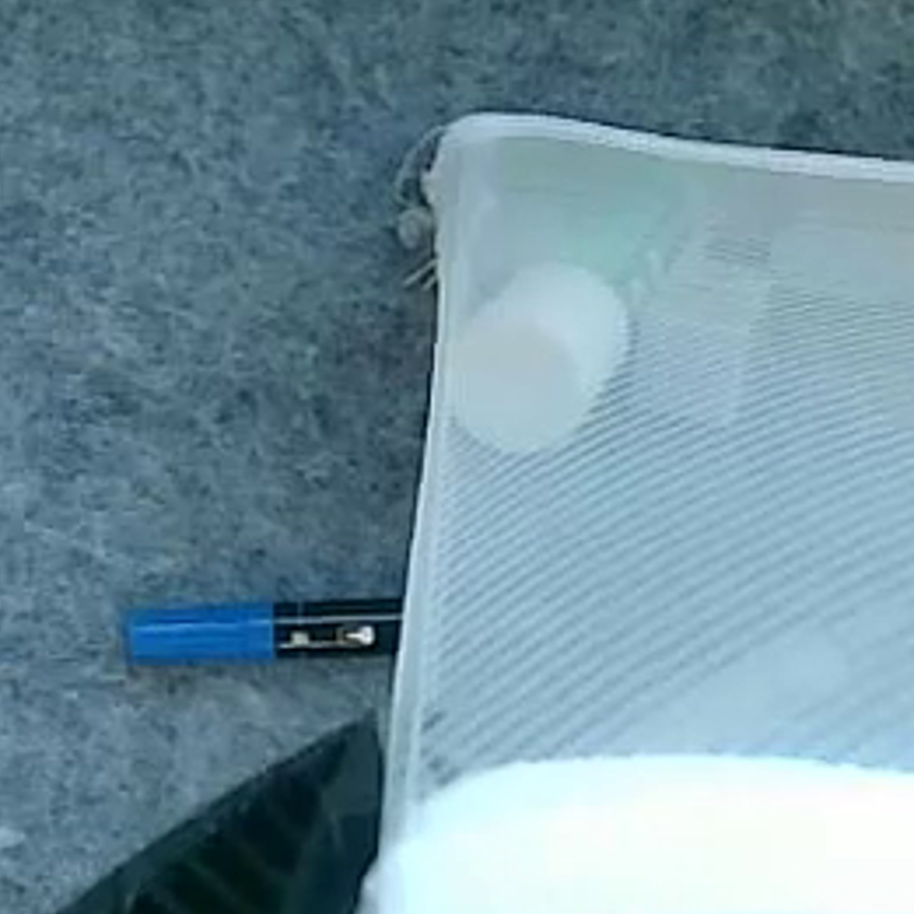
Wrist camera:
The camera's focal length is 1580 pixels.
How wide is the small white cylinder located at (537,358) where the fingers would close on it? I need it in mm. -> about 25 millimetres
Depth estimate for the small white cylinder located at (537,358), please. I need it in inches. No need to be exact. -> about 10 inches
